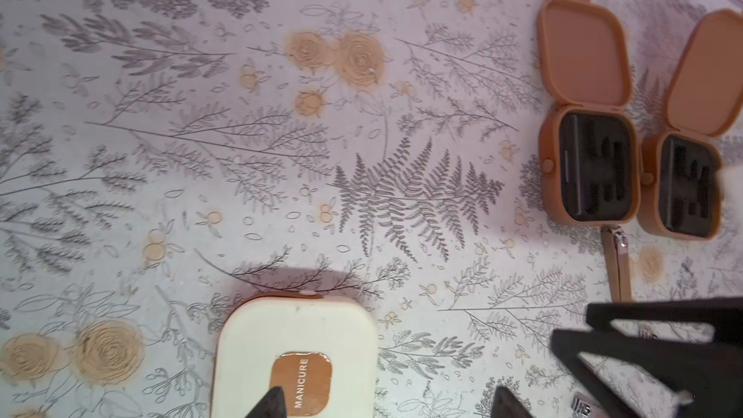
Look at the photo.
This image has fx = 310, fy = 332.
In the end effector frame, the vertical misalignment between the approach axis and the brown case at (x=582, y=44) is 0.098 m up.
To line up with the brown case at (x=582, y=44), the gripper must shift right.
